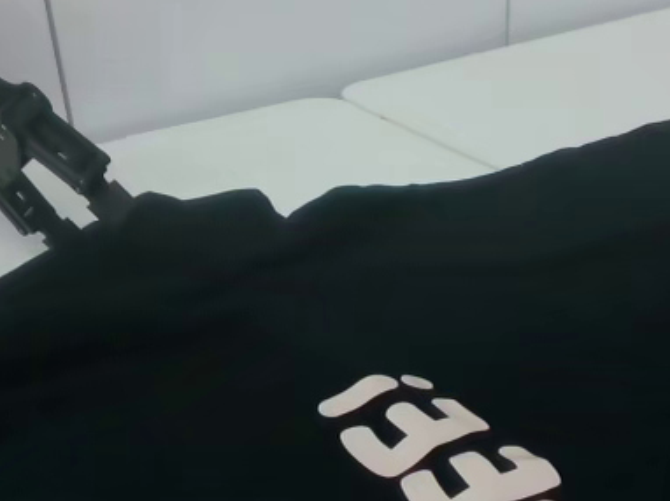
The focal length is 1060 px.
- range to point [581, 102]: 783 mm
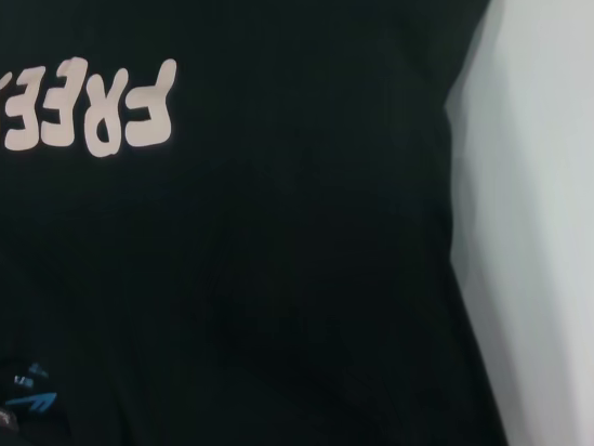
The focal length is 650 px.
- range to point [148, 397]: 319 mm
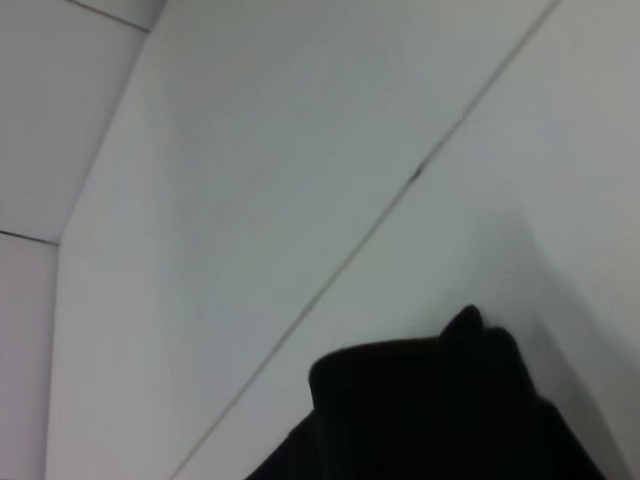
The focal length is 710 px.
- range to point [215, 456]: 483 mm
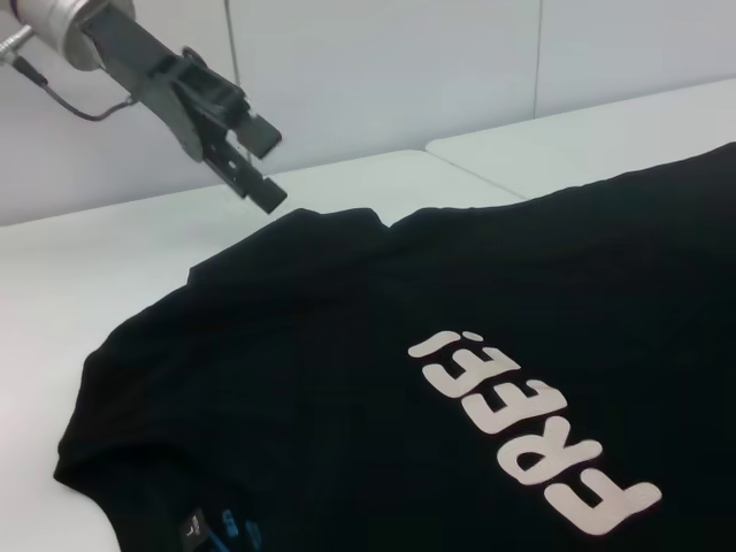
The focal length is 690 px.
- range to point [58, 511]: 341 mm
